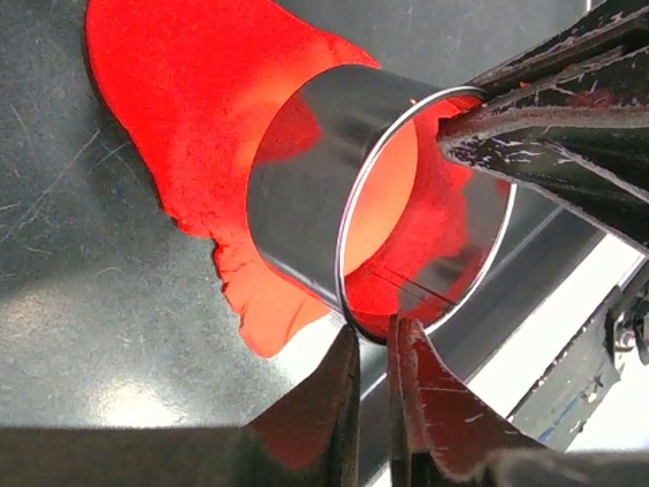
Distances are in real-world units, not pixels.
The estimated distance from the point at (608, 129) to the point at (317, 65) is 8.9 cm.
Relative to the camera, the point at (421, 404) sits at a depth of 9.1 cm.
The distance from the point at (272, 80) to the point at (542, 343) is 27.5 cm.
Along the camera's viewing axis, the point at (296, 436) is 7.8 cm out.
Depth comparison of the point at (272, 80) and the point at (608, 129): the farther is the point at (272, 80).
